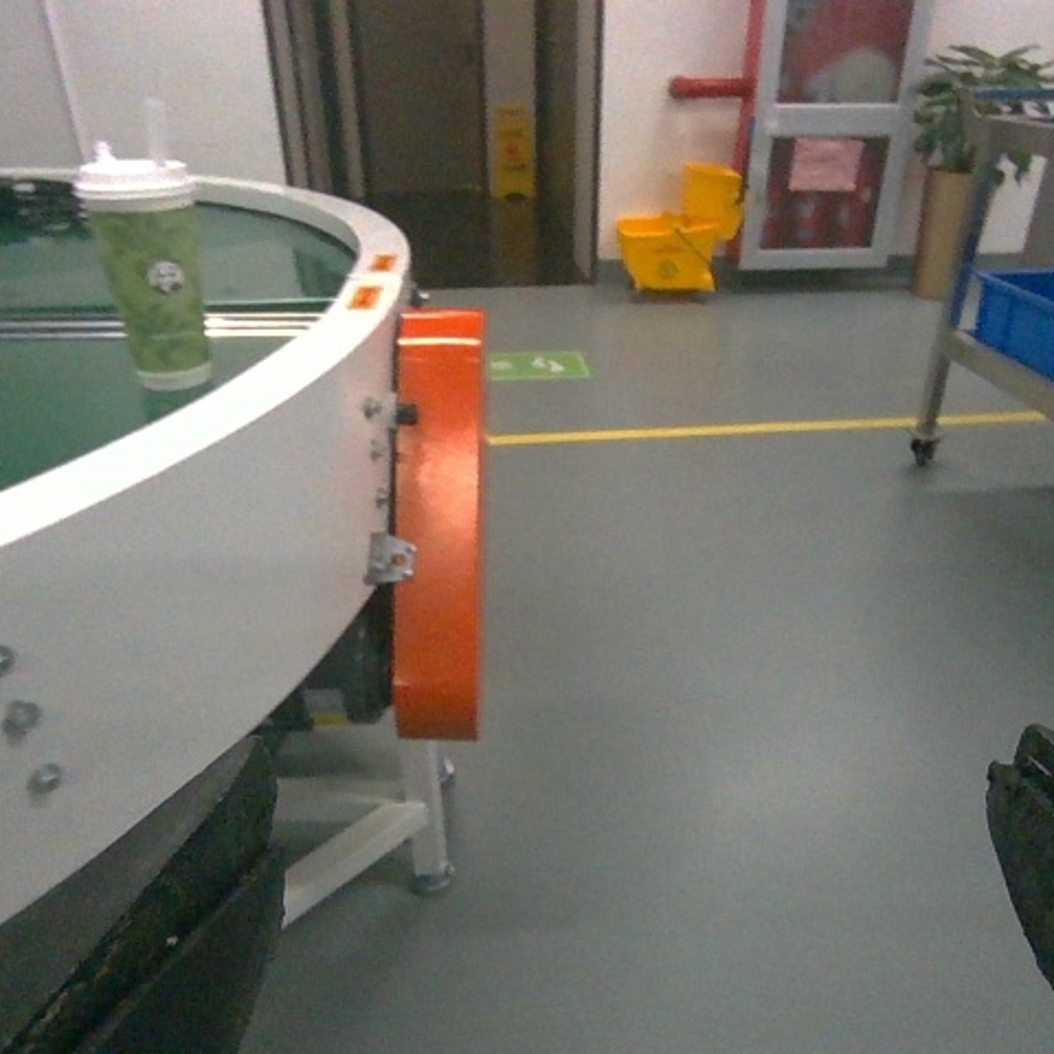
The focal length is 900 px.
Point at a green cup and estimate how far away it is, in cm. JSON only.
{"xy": [139, 203], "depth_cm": 69.5}
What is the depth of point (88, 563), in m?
0.515
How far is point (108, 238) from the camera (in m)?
0.705
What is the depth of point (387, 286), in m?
0.937
